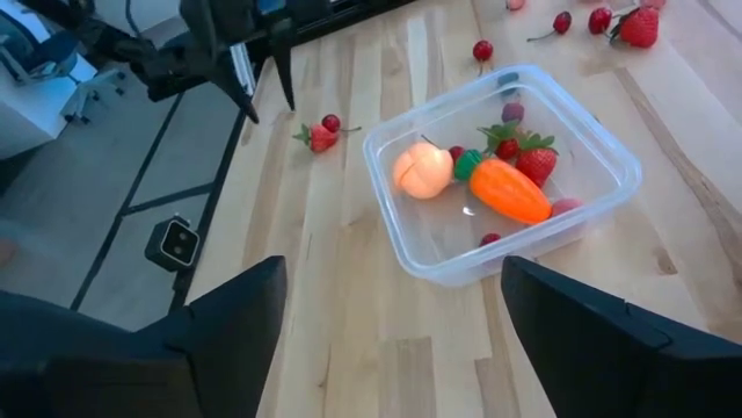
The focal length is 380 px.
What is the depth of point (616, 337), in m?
0.066
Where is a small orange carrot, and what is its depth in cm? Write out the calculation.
Pixel: (509, 192)
Edges: (489, 206), (516, 170)
Size in pixels = sqrt((516 - 489)^2 + (206 - 170)^2) = 45 px
Physical size ≈ 3.6 cm
Distance from the camera = focal length * physical size / size in pixels = 380 * 3.6 / 45 = 30.4 cm
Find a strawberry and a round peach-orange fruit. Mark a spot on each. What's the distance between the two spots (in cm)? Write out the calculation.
Strawberry: pixel (533, 157), depth ≈ 31.7 cm
Round peach-orange fruit: pixel (423, 170), depth ≈ 33.6 cm
Gap across the image ≈ 9.0 cm
Depth gap = 33.6 - 31.7 = 1.9 cm
Straight-line distance = sqrt(gap across the image^2 + depth gap^2) = sqrt(9.0^2 + 1.9^2) = 9.2 cm
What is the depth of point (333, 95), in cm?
54.6
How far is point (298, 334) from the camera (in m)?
0.340
